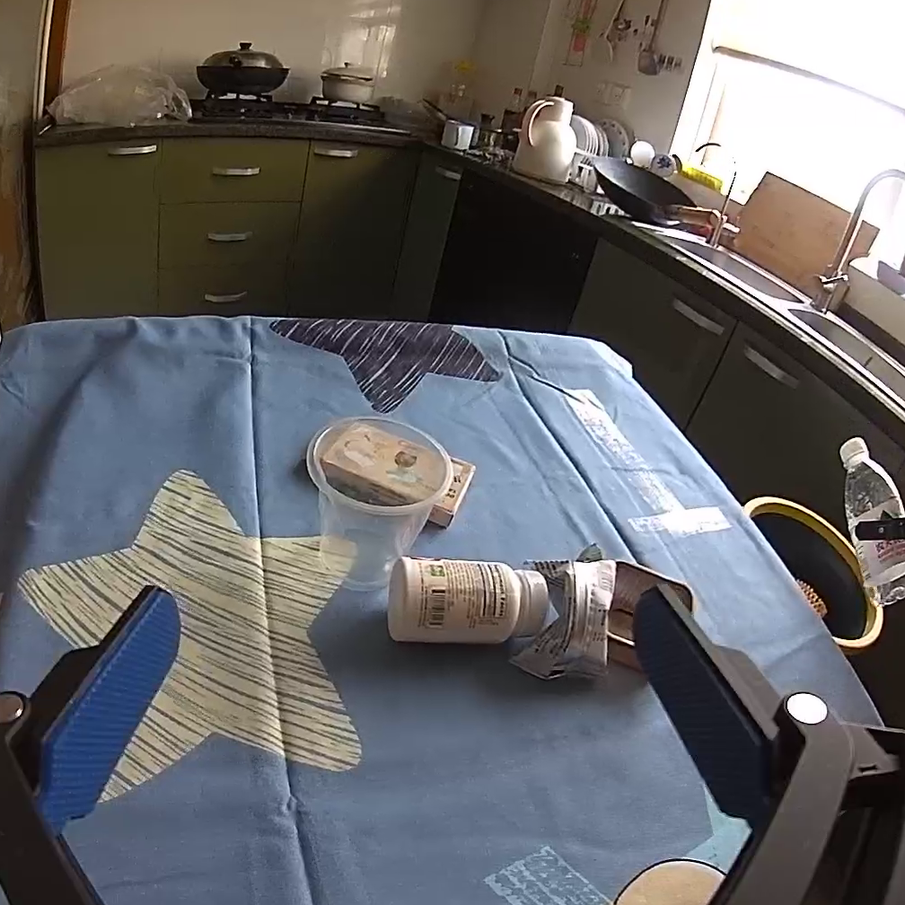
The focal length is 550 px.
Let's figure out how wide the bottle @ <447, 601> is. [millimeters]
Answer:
45 millimeters
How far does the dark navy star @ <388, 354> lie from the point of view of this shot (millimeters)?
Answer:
531 millimeters
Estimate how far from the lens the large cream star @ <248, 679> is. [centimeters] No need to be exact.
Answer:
26 centimeters
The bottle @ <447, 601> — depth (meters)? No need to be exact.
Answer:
0.28 meters
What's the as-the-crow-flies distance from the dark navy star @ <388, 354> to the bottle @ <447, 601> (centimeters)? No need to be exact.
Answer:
31 centimeters
